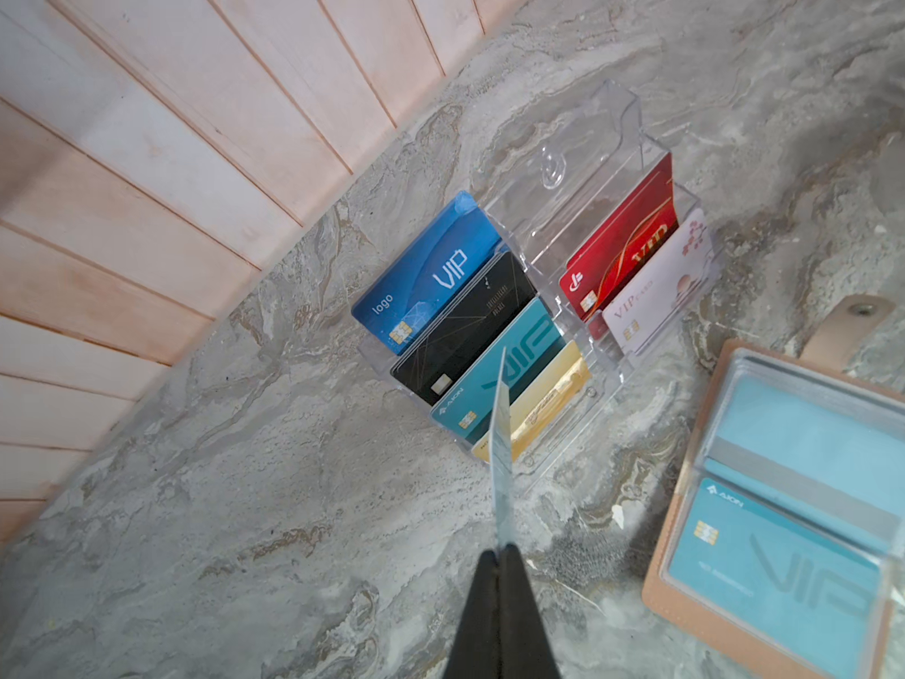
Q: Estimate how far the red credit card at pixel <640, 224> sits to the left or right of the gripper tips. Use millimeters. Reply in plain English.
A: Best guess: 87 millimetres to the right.
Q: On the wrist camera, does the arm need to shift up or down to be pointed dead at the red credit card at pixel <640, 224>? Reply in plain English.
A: The answer is up.
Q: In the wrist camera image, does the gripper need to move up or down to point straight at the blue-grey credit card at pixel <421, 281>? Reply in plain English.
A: Up, in its own frame.
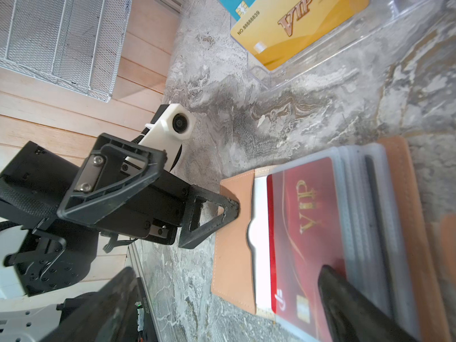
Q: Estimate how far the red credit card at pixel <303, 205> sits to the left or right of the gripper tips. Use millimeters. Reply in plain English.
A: Best guess: 47 millimetres to the right.
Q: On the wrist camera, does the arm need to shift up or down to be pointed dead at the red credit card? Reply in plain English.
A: The answer is up.
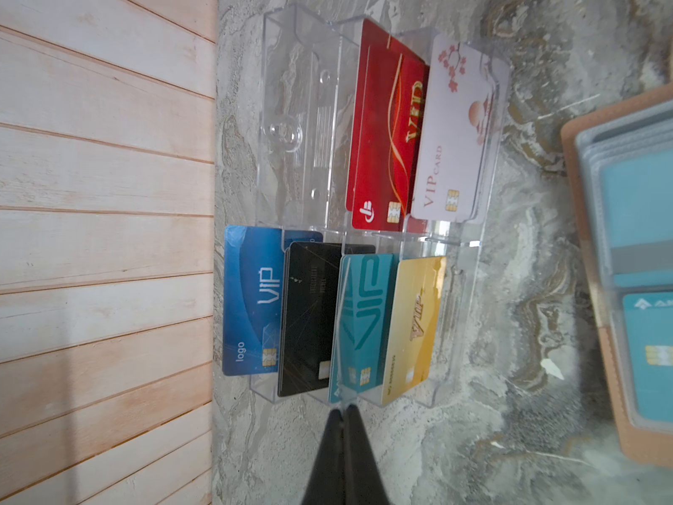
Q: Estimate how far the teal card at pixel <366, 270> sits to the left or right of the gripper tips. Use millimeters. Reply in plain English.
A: Best guess: 15 millimetres to the right.
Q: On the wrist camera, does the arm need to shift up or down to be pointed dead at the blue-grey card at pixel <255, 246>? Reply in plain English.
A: The answer is up.
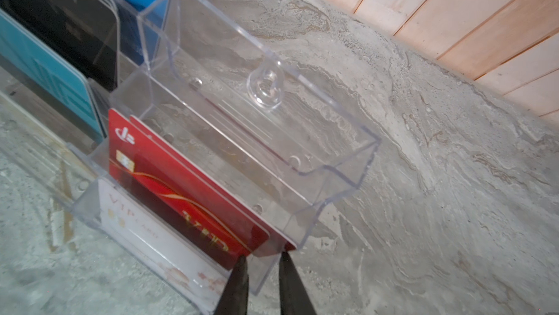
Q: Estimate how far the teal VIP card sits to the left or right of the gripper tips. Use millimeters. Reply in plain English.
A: Best guess: 118 millimetres to the left.
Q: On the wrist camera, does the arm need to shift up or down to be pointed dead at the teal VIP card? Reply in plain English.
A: The answer is up.
